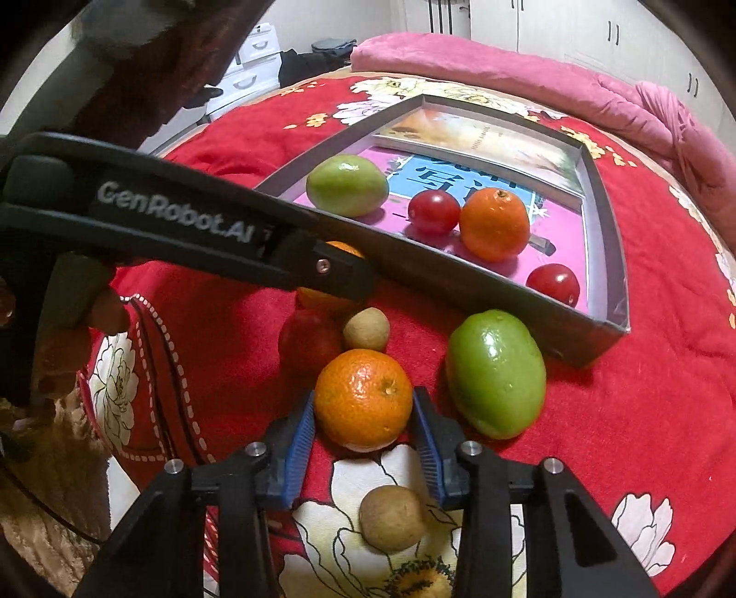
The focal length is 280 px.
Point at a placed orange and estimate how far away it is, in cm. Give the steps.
Position in the image: (364, 389)
Endpoints: (347, 447), (378, 352)
Span in the image = √((378 - 347)² + (447 - 352)²) = 100 px
Actual span ≈ 3.9 cm
Depth = focal length · actual span / span in the image = 280 · 3.9 / 100 = 10.9 cm
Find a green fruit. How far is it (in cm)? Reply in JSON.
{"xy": [497, 374], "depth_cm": 9.6}
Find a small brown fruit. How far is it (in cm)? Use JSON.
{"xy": [392, 511], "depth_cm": 8.3}
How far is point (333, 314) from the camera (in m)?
0.135
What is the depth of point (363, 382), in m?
0.103
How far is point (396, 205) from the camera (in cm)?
18.4
